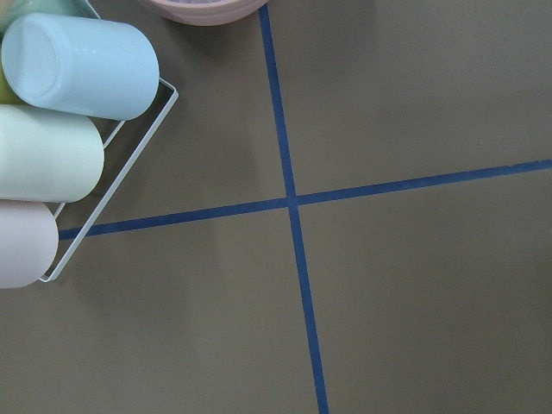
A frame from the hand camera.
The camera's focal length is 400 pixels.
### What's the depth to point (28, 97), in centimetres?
Close to 26 cm.

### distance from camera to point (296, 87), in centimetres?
It's 42 cm away.

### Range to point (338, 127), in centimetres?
42 cm or so.

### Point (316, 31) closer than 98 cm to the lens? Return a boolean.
true

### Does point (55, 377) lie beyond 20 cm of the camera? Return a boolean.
true

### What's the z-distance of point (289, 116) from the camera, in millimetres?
418 mm.

